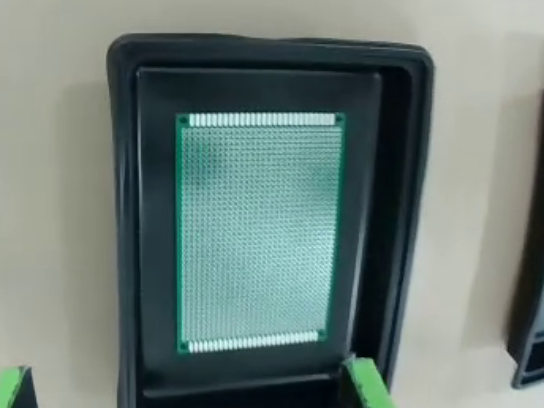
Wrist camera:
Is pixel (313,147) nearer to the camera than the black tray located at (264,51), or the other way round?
The black tray located at (264,51), by the look of it.
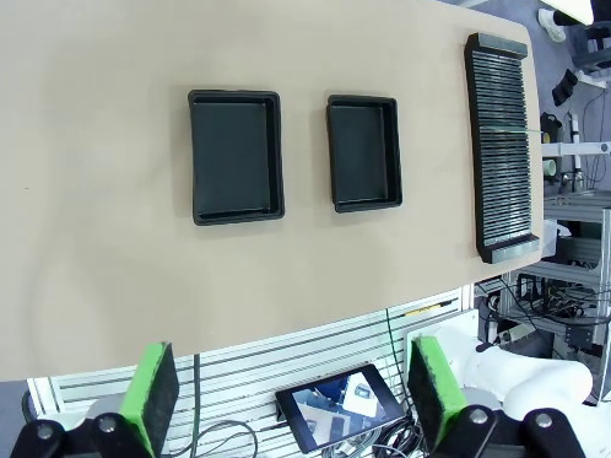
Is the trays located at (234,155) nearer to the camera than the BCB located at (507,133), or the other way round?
The trays, by the look of it.
